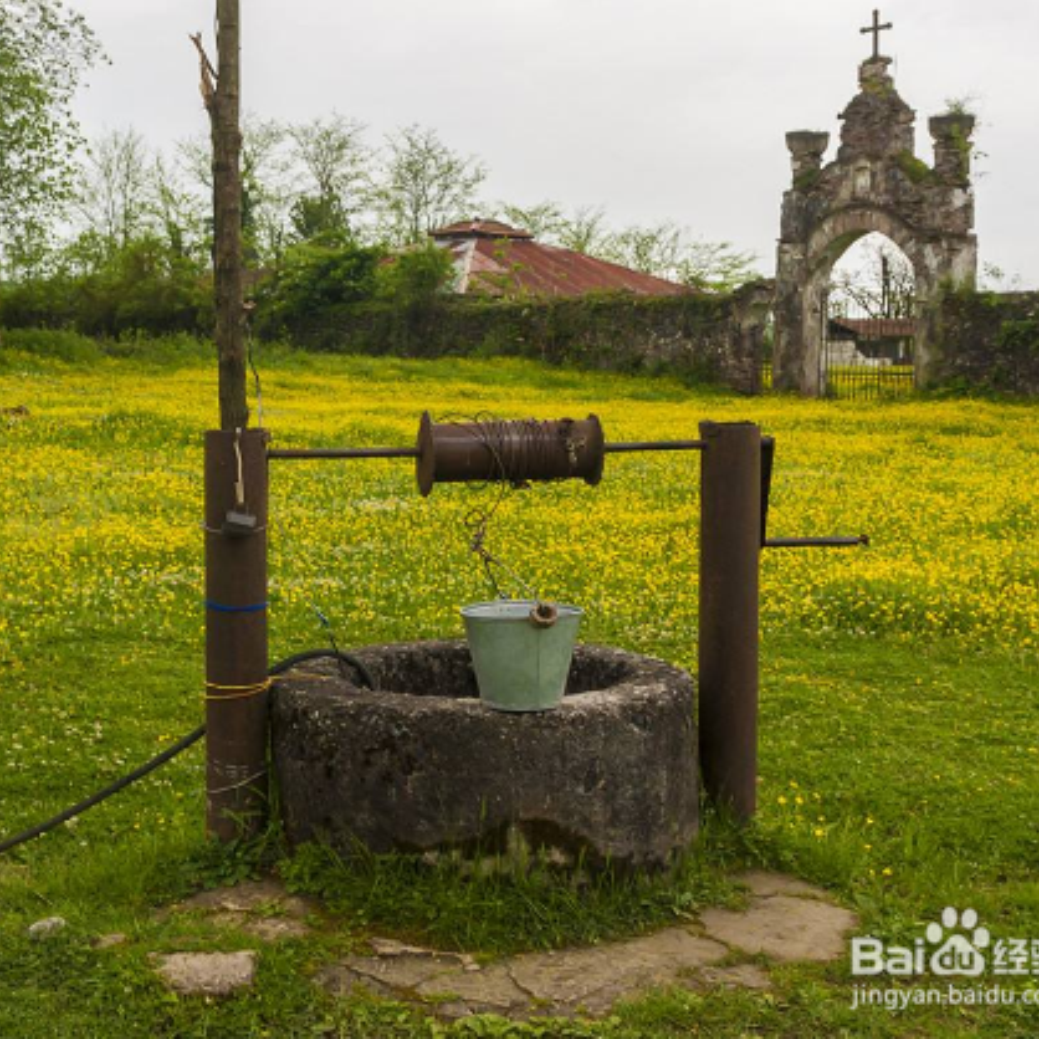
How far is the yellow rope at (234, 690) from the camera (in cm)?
527.0
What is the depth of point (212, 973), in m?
4.461
